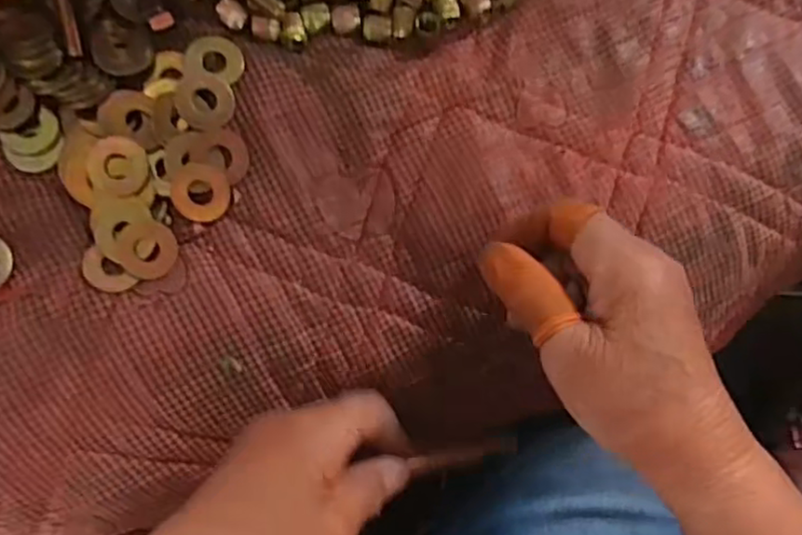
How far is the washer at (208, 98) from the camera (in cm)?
29.3
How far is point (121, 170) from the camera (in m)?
0.281
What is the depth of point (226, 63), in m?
0.296
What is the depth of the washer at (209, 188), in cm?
29.1
